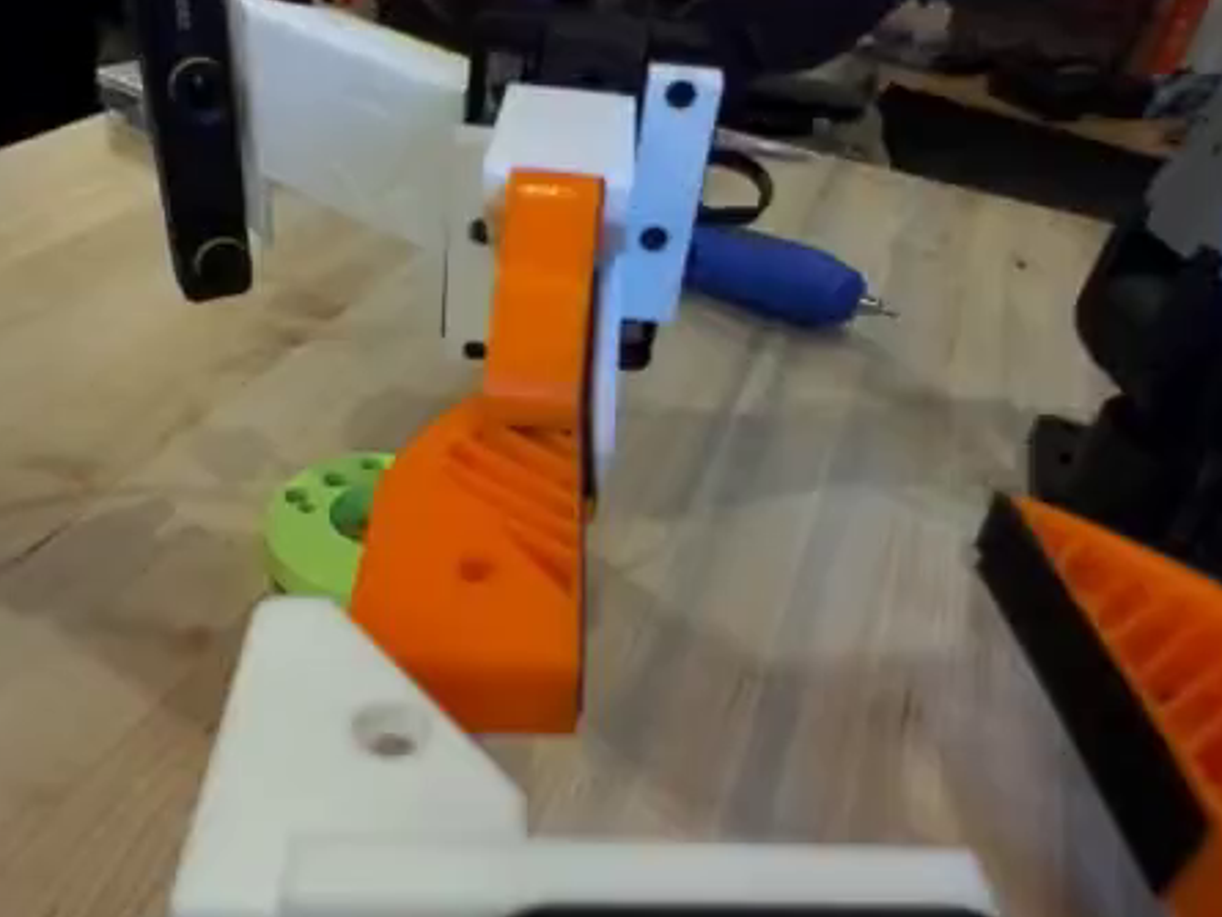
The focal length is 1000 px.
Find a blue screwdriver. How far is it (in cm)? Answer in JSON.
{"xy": [756, 270], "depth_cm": 61.7}
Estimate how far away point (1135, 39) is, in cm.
199.2
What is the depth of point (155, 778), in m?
0.32
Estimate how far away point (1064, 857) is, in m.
0.34
